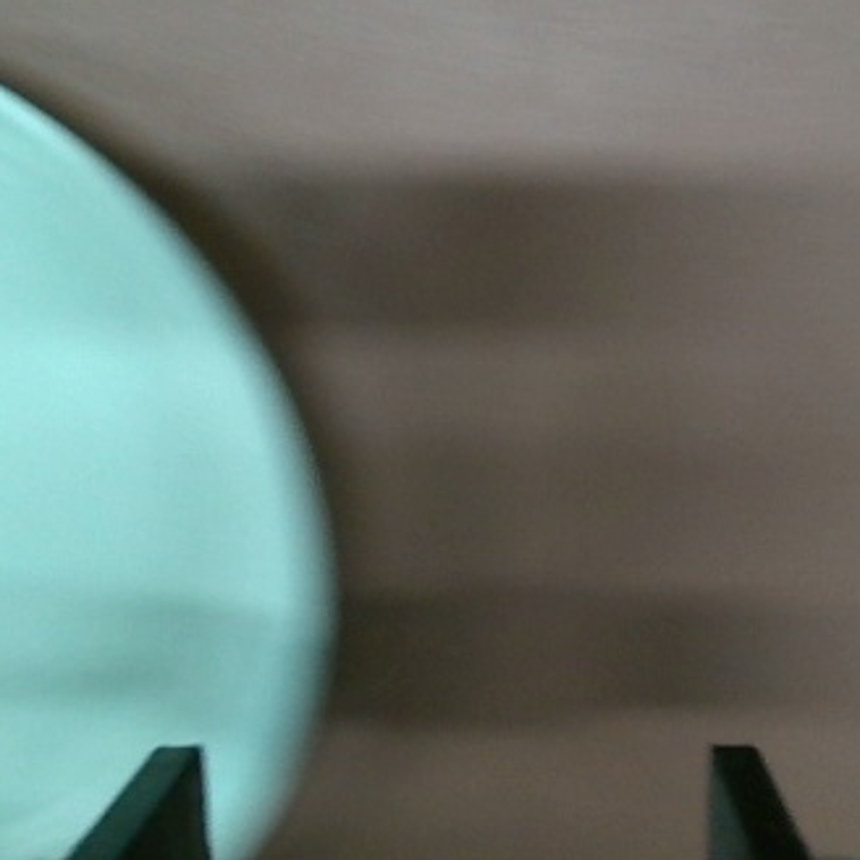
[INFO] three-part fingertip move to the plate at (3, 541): Left by 93 mm / up by 30 mm / forward by 40 mm.
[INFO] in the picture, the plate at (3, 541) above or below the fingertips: Above.
